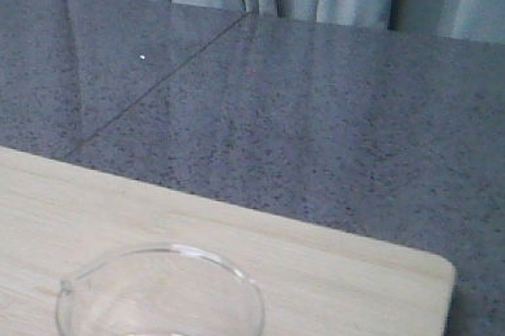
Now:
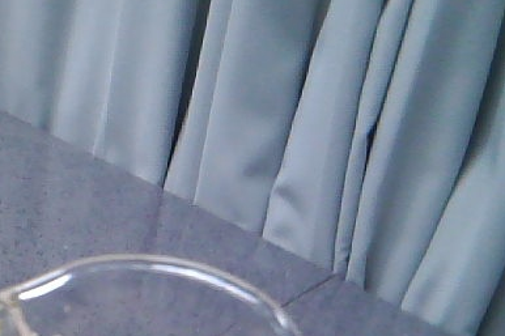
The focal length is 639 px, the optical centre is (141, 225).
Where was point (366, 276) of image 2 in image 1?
[277, 2]
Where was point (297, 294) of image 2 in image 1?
[215, 37]
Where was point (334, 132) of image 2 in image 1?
out of view
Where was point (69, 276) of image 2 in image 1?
moved
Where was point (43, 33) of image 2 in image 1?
out of view
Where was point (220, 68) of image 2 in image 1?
out of view
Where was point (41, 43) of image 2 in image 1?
out of view
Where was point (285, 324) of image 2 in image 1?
moved
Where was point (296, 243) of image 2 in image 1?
out of view
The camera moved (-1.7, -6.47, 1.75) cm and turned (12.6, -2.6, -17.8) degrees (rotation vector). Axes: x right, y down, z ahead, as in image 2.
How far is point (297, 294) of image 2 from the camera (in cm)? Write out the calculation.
Same point in image 1: (215, 37)
Lens distortion: small
With the camera's turn undone = (215, 37) rotated by (-12.6, 2.6, 17.8) degrees = (272, 214)
Shift in y = 214 - 294 = -80 px
Pixels from centre = 214 - 225 = -11 px
Depth = (focal length * move down - pixels from centre * move ahead) / shift = (639 * (-6.47) - (-11) * 1.75) / (-80) = (-4134.33 - (-19.25)) / (-80) = -4115.08 / (-80) = 51.4 cm
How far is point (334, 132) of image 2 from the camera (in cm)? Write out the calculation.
Same point in image 1: out of view, so can't triangulate
Depth by eye: about 54.4 cm
